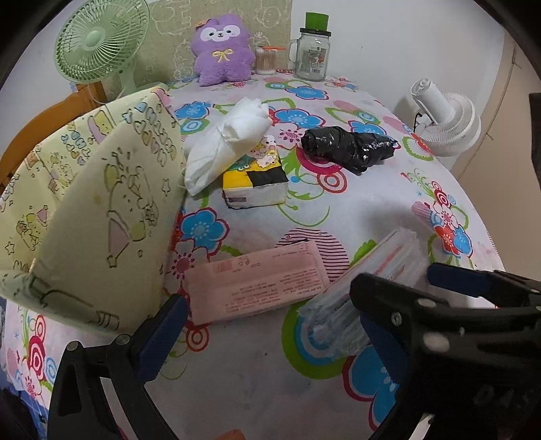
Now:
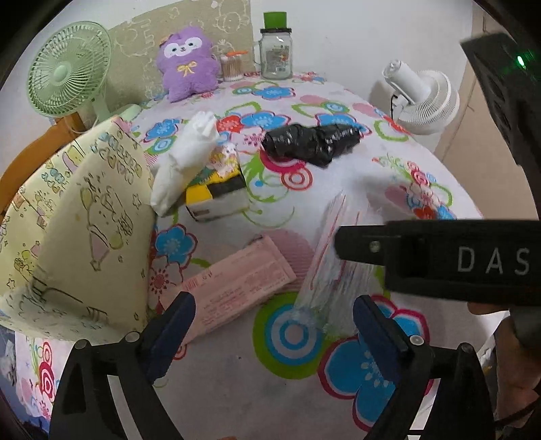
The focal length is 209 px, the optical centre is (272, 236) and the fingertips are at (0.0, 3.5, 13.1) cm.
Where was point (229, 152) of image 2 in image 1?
[269, 143]
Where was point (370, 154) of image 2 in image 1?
[399, 168]
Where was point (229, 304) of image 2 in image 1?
[259, 297]
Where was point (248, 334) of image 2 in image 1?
[277, 330]
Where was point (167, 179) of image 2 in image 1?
[213, 152]
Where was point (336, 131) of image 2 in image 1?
[373, 141]
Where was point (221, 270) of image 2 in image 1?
[259, 261]
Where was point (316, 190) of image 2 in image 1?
[350, 195]
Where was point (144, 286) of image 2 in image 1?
[162, 276]
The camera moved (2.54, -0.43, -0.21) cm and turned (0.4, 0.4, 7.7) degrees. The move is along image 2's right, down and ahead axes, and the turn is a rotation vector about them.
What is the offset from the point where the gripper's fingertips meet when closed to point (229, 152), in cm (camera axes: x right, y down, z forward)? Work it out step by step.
Match in image 1: (269, 143)
Lens distortion: too large to triangulate
Depth ≈ 18.7 cm
Right of the camera ≈ -4.2 cm
Down from the camera ≈ -8.2 cm
Offset = (right, down, depth) − fingertips = (-4.2, -8.2, 18.7) − (0.0, 3.5, 13.1) = (-4.2, -11.7, 5.6) cm
Would closing now pinch that exact spot? no
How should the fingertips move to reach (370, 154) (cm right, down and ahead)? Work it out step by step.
Match in image 1: (399, 168)
Lens distortion: too large to triangulate
Depth ≈ 21.7 cm
Right of the camera ≈ 11.8 cm
Down from the camera ≈ -9.9 cm
Offset = (right, down, depth) − fingertips = (11.8, -9.9, 21.7) − (0.0, 3.5, 13.1) = (11.8, -13.4, 8.6) cm
Would closing now pinch that exact spot? no
